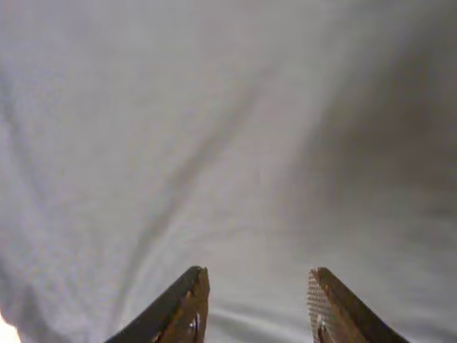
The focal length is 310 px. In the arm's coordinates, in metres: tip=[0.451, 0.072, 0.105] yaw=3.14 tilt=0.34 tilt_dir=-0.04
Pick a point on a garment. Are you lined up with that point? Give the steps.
Garment: at (256, 139)
Going straight down, the gripper lands at: (318, 158)
Error right in the picture ≈ -0.041 m
Error up in the picture ≈ 0.008 m
Picture right, in the arm's axes = (cos(yaw), sin(yaw)) = (cos(3.14), sin(3.14)) = (-1.000, 0.002)
Picture up, in the arm's axes = (-sin(yaw), cos(yaw)) = (-0.002, -1.000)
Move = error right × picture right + error up × picture up = -0.041 × (-1.000, 0.002) + 0.008 × (-0.002, -1.000) = (0.041, -0.008) m
Goal = tip + move = (0.451, 0.072) + (0.041, -0.008) = (0.492, 0.064) m
Distance to move = √(0.041² + (-0.008)²) = 0.042 m
Lined up (within 0.02 m)? 0.042 ≥ 0.02, so no
